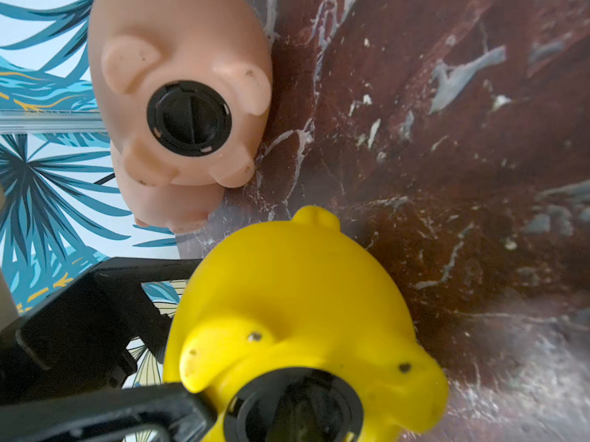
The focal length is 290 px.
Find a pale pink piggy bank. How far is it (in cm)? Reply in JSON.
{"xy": [178, 51], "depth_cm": 13.1}
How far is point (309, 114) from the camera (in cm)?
16.9
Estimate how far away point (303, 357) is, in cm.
8.0
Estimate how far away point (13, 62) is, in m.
0.512
